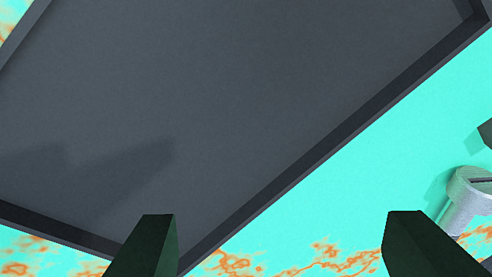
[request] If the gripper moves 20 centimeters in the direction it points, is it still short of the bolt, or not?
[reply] no
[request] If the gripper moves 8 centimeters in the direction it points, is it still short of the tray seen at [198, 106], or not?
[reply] yes
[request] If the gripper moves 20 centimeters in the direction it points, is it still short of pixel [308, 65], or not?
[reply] no
